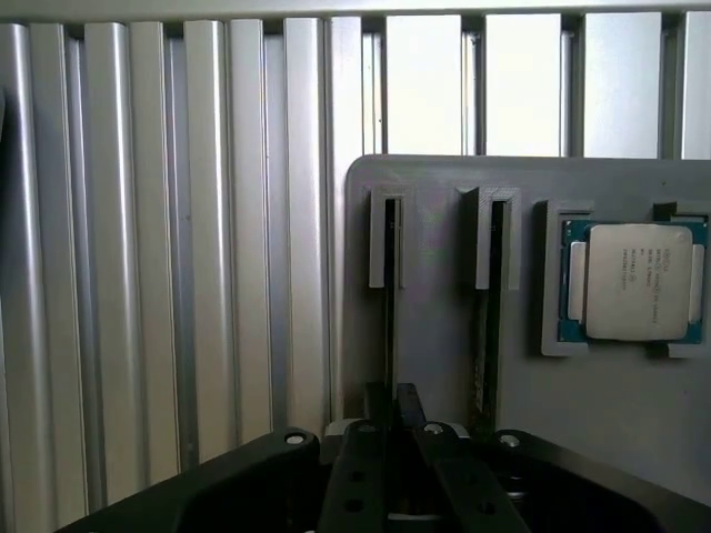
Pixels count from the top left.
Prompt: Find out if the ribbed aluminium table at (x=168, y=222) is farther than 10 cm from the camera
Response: Yes

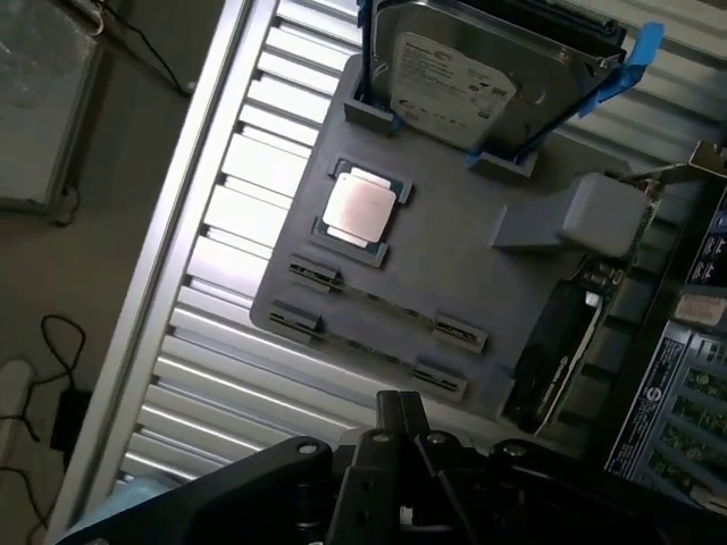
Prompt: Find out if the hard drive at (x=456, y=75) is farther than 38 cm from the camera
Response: No

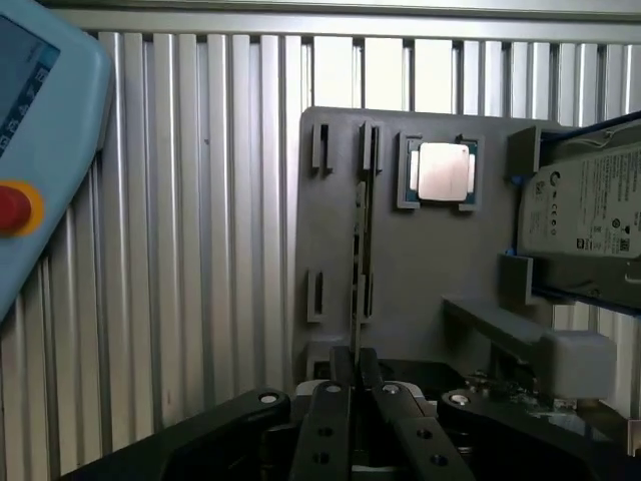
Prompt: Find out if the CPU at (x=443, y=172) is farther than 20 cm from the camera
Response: Yes

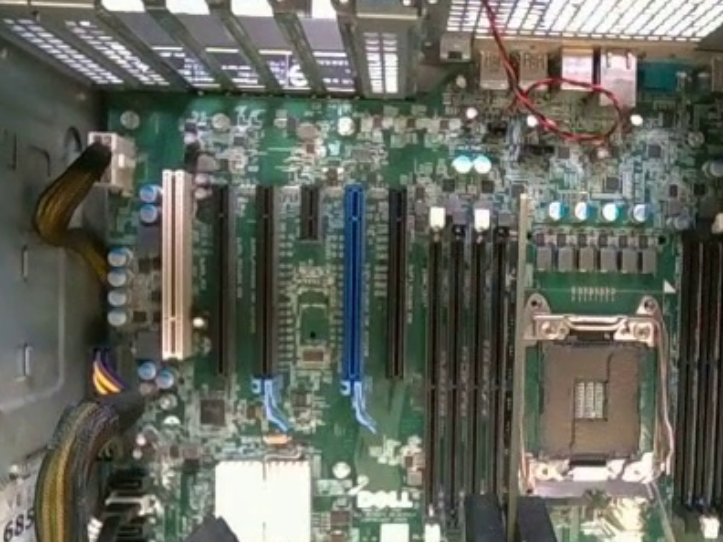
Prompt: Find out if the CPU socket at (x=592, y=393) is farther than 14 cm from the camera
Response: Yes

